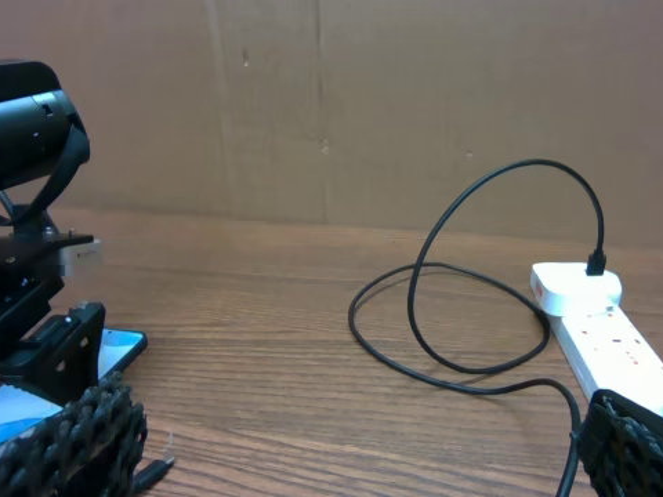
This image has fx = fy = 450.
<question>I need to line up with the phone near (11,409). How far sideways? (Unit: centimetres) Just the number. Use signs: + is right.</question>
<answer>-26.2</answer>
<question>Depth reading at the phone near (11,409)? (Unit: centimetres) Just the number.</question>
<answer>32.4</answer>
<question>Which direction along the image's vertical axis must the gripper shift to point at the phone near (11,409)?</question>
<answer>down</answer>
